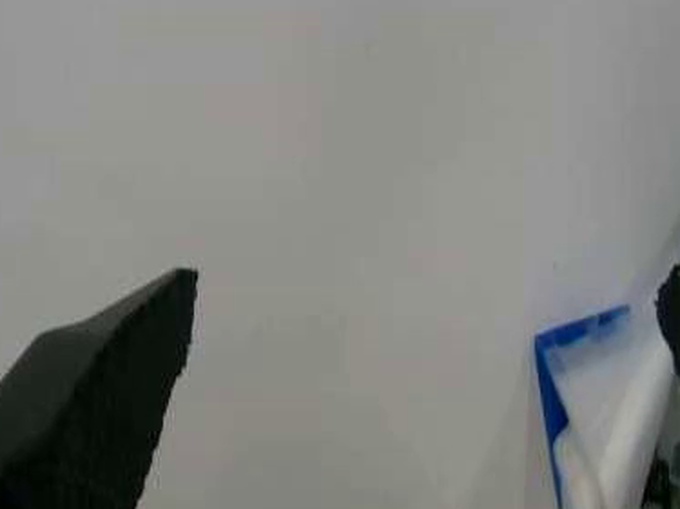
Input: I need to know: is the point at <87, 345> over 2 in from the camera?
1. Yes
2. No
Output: 1
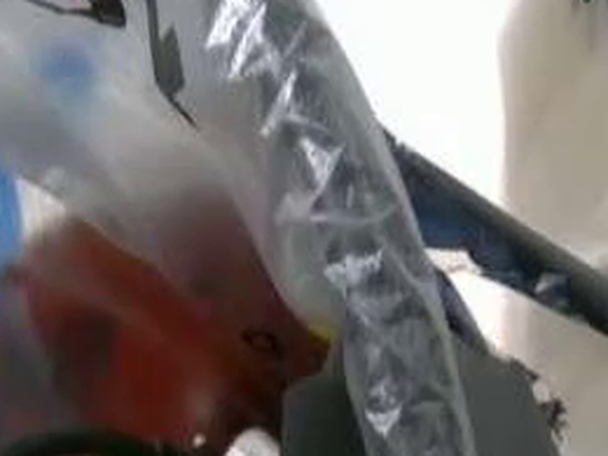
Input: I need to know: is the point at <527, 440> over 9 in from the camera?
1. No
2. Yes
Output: 1
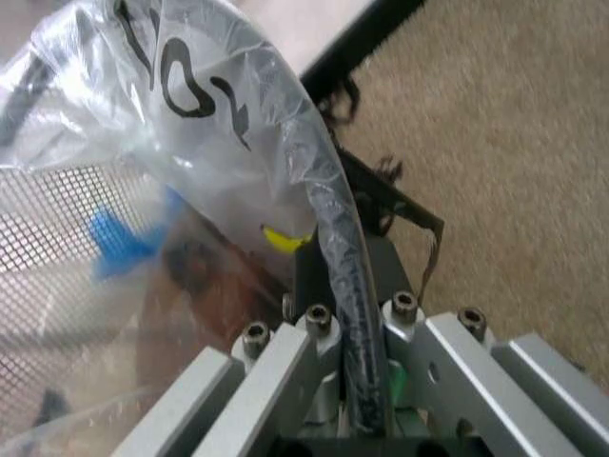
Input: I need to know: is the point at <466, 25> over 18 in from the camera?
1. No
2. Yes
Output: 1
